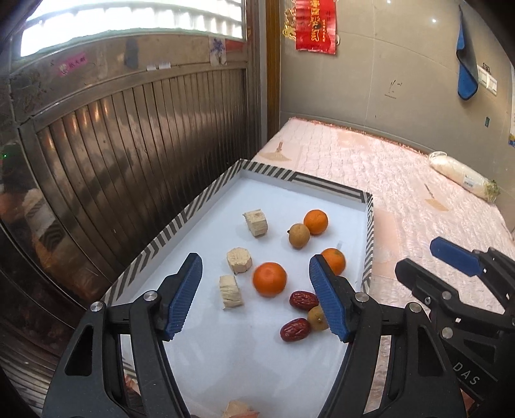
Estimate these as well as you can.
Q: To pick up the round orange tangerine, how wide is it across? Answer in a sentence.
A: Side to side, the width of the round orange tangerine is about 34 millimetres.
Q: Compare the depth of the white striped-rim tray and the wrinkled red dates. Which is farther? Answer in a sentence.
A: When the white striped-rim tray and the wrinkled red dates are compared by camera distance, the farther is the white striped-rim tray.
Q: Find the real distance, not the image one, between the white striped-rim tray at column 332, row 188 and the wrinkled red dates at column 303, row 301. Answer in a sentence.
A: A string stretched from the white striped-rim tray to the wrinkled red dates would measure 181 millimetres.
